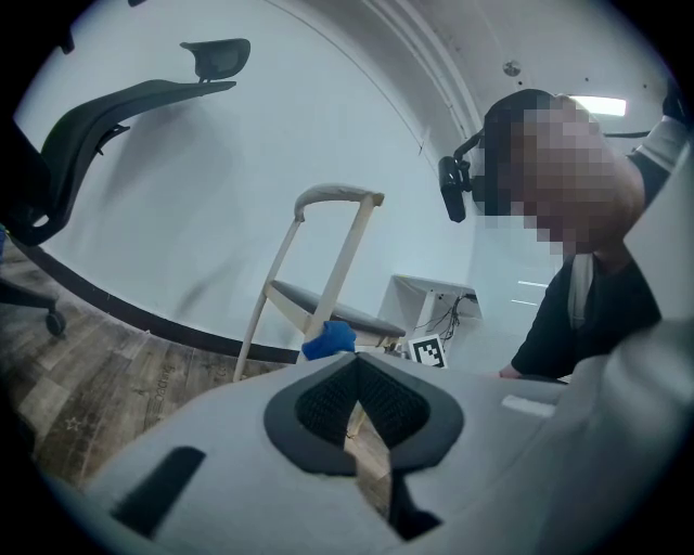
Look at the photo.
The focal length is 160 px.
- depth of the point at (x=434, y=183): 1.653 m
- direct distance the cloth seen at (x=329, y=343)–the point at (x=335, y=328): 0.026 m
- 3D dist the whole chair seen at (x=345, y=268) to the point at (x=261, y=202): 0.616 m
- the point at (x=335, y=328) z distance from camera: 0.265 m
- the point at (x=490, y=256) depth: 1.830 m
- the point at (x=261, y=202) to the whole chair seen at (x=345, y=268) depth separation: 0.351 m
